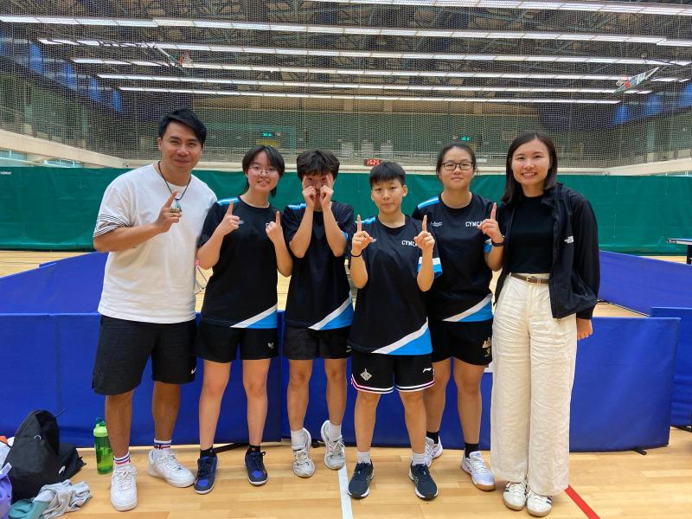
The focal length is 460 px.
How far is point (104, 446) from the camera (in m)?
2.48
